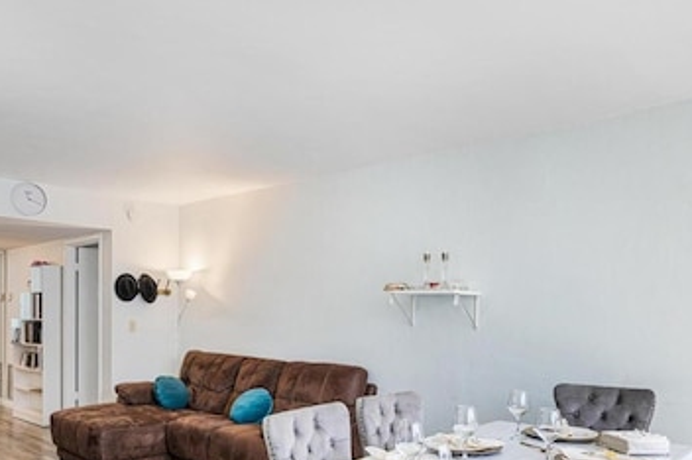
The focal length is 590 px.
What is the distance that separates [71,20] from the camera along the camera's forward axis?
7.96 feet

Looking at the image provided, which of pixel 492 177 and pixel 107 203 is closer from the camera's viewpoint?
pixel 492 177

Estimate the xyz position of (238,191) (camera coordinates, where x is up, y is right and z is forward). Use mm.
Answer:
(359, -1070, 5811)

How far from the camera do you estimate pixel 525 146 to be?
4.06 m

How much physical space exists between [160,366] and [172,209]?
5.70ft

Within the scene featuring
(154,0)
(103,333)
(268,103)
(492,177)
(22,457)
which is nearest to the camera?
(154,0)

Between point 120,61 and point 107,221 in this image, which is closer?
point 120,61

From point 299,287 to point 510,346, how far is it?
79.5 inches

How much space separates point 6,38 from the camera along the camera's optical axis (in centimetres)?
255

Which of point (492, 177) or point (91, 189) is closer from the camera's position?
point (492, 177)

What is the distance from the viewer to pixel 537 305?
3.86 metres

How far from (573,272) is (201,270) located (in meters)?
3.79

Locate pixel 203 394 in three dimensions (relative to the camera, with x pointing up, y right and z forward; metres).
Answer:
(-1.55, -1.35, 5.30)

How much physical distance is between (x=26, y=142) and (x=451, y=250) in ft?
10.2

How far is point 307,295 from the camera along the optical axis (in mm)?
5169

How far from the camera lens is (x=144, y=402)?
5308mm

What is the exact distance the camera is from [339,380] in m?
4.52

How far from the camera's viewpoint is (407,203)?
4.62 meters

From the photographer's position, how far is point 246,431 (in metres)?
4.18

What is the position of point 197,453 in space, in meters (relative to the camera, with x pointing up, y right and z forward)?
(-1.76, -1.17, 4.36)

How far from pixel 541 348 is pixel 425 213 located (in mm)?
1314

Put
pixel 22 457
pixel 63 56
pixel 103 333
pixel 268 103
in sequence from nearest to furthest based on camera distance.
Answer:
1. pixel 63 56
2. pixel 268 103
3. pixel 22 457
4. pixel 103 333

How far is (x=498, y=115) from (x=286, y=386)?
2659 mm
